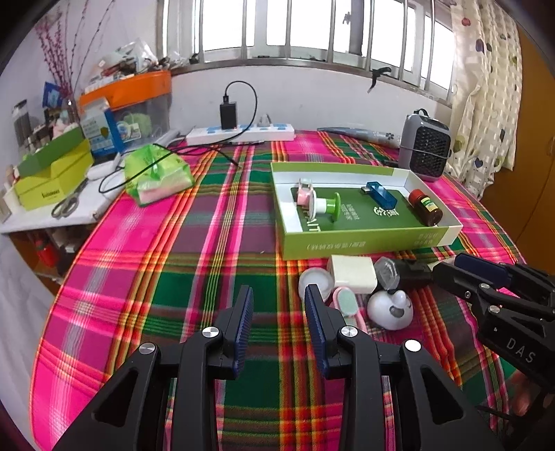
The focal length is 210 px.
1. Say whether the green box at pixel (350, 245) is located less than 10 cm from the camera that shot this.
nope
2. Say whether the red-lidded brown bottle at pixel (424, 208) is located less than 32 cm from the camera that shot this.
yep
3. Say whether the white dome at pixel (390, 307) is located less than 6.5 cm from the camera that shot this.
nope
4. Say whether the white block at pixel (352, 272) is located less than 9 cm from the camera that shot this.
nope
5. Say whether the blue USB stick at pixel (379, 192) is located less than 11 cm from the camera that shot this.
nope
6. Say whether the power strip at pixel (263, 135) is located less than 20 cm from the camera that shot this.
nope
